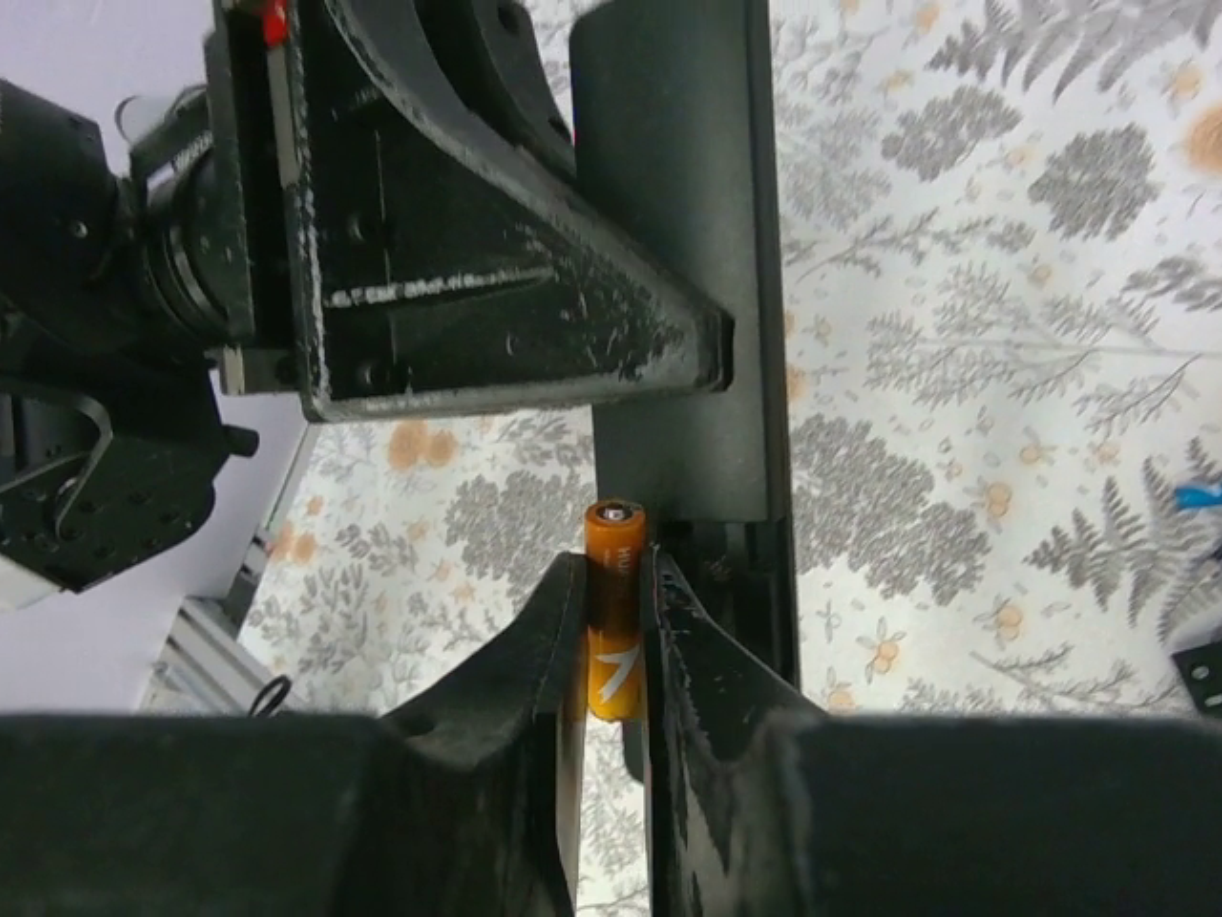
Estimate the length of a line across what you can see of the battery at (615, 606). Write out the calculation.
True size ≈ 4.0 cm
Edge pixels: (615, 501), (615, 721)
Size in pixels = 721 - 501 = 220 px
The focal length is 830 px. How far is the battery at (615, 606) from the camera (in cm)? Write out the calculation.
Depth = focal length × true size / size in pixels = 830 × 4.0 / 220 = 15.1 cm
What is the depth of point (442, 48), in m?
0.189
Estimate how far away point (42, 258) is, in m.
0.199
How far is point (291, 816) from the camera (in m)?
0.032
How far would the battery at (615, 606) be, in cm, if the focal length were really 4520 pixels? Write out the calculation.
Depth = focal length × true size / size in pixels = 4520 × 4.0 / 220 = 82.2 cm
